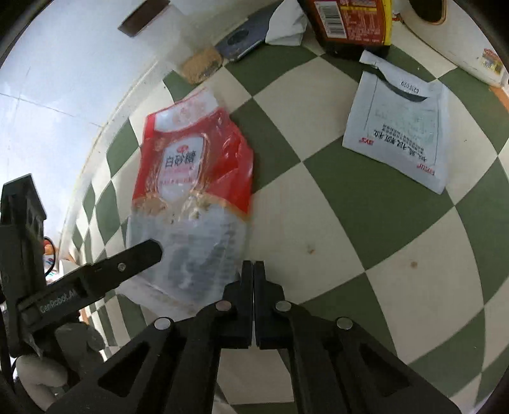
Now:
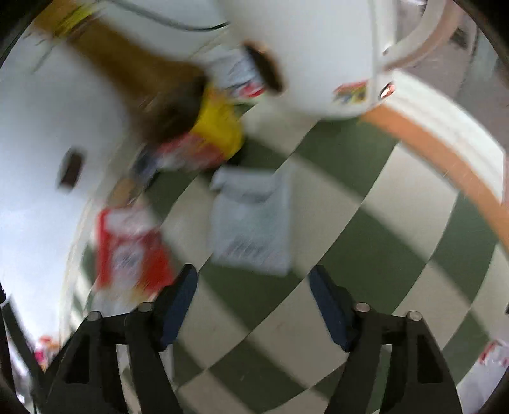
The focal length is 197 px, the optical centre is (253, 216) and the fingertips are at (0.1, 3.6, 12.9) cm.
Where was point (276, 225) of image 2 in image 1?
[433, 131]
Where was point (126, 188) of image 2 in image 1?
[204, 60]
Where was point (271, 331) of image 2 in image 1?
[401, 269]
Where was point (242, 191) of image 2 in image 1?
[394, 81]
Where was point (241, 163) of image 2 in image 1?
[387, 59]
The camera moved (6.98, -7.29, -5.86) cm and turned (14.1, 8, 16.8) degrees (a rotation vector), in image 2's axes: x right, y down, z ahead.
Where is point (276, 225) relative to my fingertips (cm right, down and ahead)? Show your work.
Same point in image 1: (433, 131)
Lens distortion: too large to triangulate
Depth ~ 16.9 cm
Right of the camera = (x - centre x) * depth / focal length = (276 - 253) * 16.9 / 197 = 2.0 cm
Down from the camera = (y - centre y) * depth / focal length = (225 - 216) * 16.9 / 197 = 0.8 cm
From the fingertips = (right, down, depth) - fingertips = (2.0, 0.8, 16.9) - (0.1, 3.6, 12.9) = (1.9, -2.8, 4.0) cm
Between the fingers? no
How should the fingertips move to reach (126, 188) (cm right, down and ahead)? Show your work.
Same point in image 1: (204, 60)
Lens distortion: too large to triangulate
Depth ~ 26.6 cm
Right of the camera ~ -20.5 cm
Down from the camera ~ -4.5 cm
From the fingertips = (right, down, depth) - fingertips = (-20.5, -4.5, 26.6) - (0.1, 3.6, 12.9) = (-20.6, -8.1, 13.7) cm
Between the fingers? no
